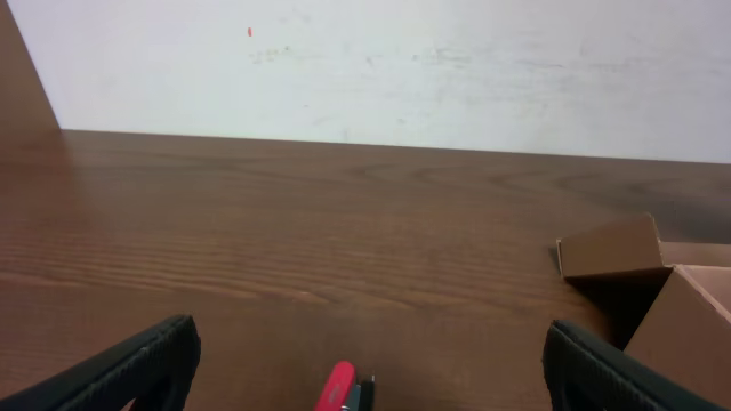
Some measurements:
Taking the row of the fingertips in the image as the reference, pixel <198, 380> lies below it.
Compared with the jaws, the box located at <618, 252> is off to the right.
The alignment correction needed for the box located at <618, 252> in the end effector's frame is 7.6 in right and 3.4 in down.
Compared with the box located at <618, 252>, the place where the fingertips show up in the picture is lower.
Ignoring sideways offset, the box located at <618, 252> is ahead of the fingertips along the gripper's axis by 6.7 in.
